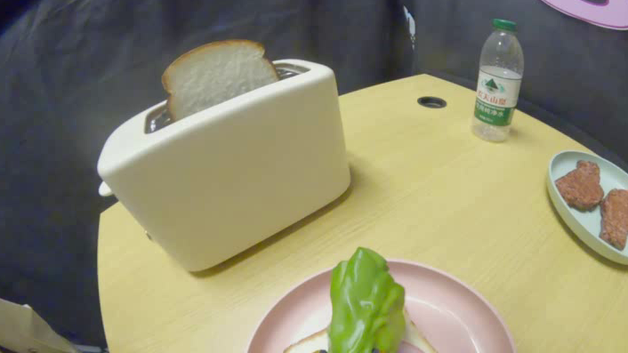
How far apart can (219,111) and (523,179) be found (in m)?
0.367

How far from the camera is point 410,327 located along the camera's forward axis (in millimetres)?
172

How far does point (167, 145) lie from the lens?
0.625 feet

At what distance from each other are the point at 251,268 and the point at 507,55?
43.7 cm

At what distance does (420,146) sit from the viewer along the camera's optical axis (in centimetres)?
40.8

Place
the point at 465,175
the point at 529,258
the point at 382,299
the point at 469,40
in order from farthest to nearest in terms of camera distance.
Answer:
the point at 469,40
the point at 465,175
the point at 529,258
the point at 382,299

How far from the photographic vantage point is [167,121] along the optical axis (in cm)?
22.7

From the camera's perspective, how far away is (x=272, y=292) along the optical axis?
257mm

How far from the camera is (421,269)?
204 mm

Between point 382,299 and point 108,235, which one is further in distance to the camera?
point 108,235

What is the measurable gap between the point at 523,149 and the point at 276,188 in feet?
1.226

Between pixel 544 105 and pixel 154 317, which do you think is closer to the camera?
pixel 154 317

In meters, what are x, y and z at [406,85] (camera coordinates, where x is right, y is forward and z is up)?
(0.194, 0.610, 0.245)

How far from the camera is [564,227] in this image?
246 millimetres

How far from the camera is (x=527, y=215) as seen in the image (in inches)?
10.76

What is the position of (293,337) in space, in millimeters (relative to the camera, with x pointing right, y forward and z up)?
(-21, 195, -142)

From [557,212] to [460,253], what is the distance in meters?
0.157

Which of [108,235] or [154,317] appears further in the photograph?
[108,235]

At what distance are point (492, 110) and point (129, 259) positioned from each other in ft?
1.839

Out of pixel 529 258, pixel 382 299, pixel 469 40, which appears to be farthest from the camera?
pixel 469 40

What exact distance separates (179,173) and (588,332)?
401 mm

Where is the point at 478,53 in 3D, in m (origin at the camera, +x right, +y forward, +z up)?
(0.360, 0.561, 0.366)

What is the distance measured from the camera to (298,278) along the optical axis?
0.264m
